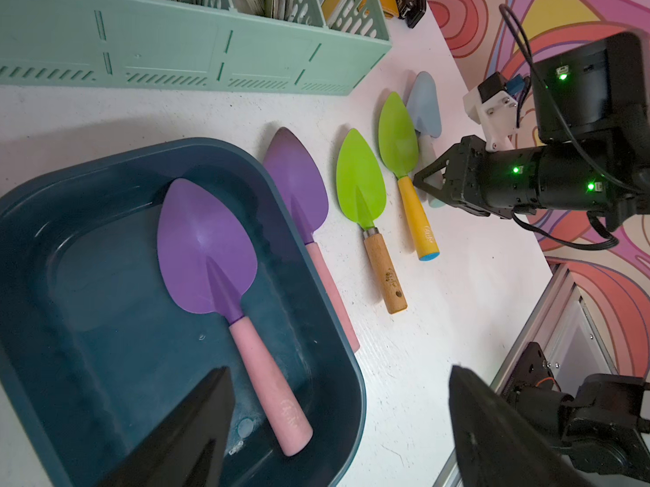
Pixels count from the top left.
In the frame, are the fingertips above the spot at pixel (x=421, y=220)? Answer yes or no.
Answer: No
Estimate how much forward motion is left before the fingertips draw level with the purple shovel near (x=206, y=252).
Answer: 5.6in
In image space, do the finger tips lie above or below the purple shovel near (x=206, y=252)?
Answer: Below
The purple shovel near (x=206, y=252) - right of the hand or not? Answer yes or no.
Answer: No
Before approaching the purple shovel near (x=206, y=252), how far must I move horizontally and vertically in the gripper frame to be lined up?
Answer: Left by 4.3in, then down by 1.8in
